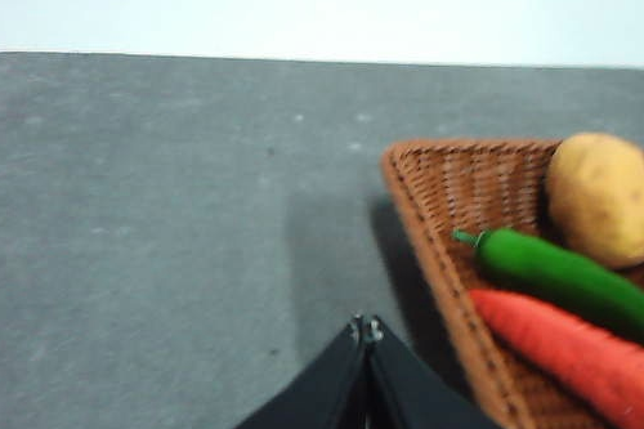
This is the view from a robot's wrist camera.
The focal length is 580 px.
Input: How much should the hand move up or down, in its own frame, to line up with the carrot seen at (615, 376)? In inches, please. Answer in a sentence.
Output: The gripper's vertical error to the carrot seen at (615, 376), expressed in its own frame, is 3.1 in down.
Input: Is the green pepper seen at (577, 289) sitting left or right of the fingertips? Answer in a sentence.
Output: Measured against the claw, the green pepper seen at (577, 289) lies right.
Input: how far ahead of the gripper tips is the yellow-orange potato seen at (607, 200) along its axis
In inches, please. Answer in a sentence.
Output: The approach-axis offset between the TCP and the yellow-orange potato seen at (607, 200) is 8.3 in.
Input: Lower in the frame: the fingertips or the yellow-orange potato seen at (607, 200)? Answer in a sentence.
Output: In the frame, the fingertips appear lower than the yellow-orange potato seen at (607, 200).
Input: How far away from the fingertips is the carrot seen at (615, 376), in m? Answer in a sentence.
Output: From the fingertips, the distance to the carrot seen at (615, 376) comes to 0.162 m.
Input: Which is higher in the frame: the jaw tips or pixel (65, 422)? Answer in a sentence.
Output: The jaw tips are higher in the frame.
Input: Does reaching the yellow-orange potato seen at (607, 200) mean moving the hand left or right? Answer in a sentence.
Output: The yellow-orange potato seen at (607, 200) lies to the gripper's right.
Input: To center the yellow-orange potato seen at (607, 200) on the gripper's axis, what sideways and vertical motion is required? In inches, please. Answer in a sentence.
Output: In the gripper's frame, pointing the fingers straight at the yellow-orange potato seen at (607, 200) calls for a shift of 5.5 in right and 1.5 in down.
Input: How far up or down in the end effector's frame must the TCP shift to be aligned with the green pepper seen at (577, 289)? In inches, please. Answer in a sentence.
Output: The up/down offset of the green pepper seen at (577, 289) from the tool axis, in the tool frame, is 2.9 in down.
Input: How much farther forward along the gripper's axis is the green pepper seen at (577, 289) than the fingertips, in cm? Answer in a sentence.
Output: The approach depth from the fingertips to the green pepper seen at (577, 289) is about 16.3 cm.
